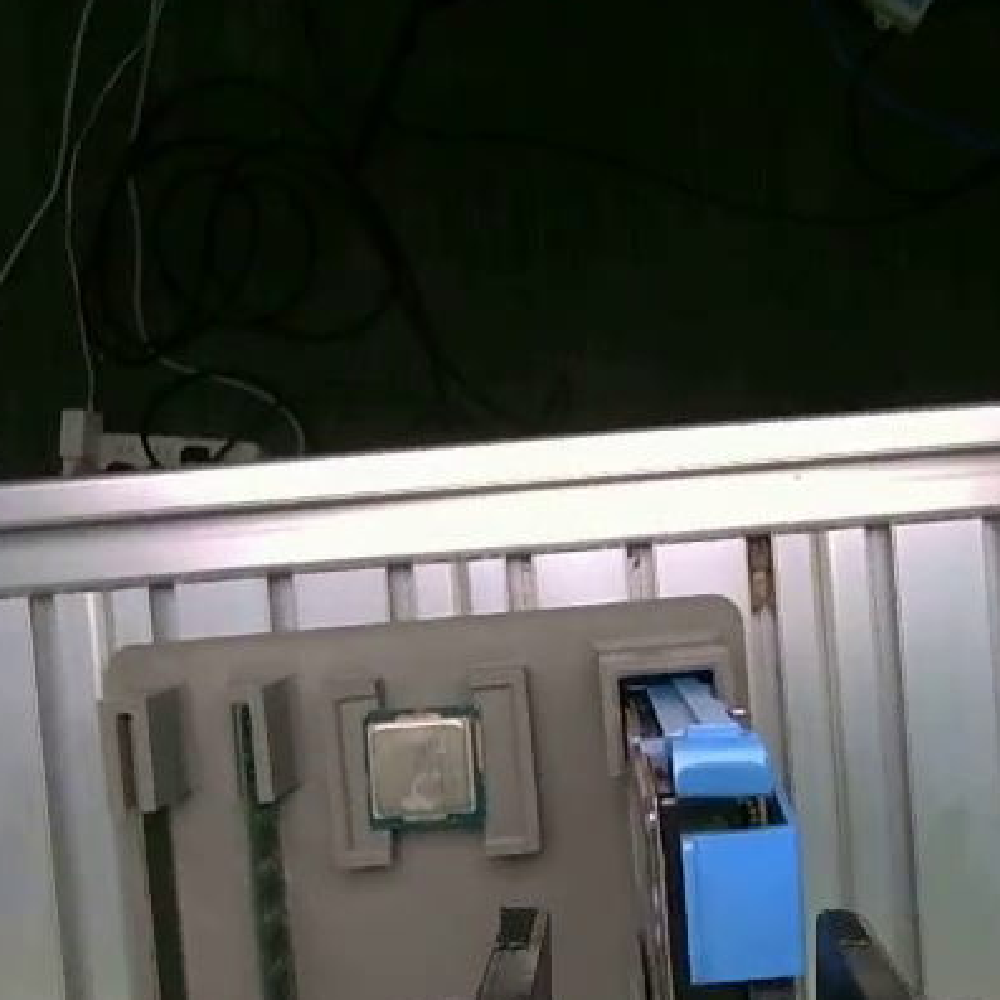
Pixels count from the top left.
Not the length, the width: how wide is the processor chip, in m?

0.035 m

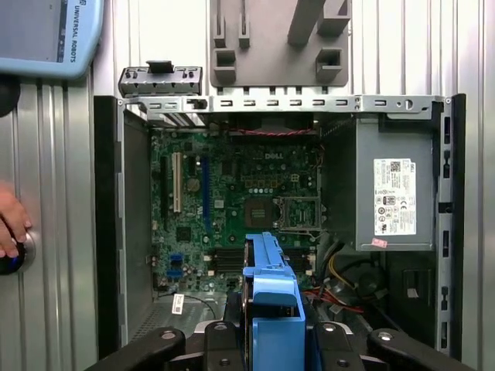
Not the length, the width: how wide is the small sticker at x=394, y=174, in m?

0.042 m

